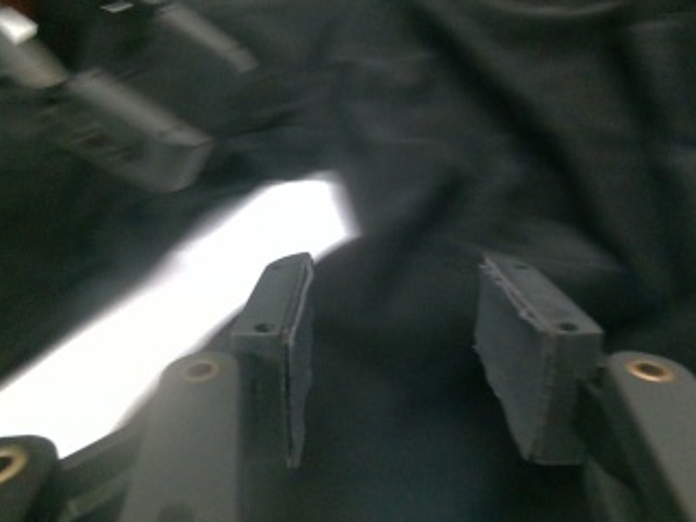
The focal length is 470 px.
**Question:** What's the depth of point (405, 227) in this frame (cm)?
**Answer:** About 18.5 cm.

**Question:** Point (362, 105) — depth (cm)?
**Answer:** The depth is 23.1 cm.

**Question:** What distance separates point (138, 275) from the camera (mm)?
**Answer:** It's about 196 mm away.

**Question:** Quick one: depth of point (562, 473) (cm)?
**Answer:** Looks like 11.4 cm.

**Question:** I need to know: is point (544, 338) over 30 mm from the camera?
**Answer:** Yes.

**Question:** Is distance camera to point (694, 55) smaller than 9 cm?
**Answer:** No.

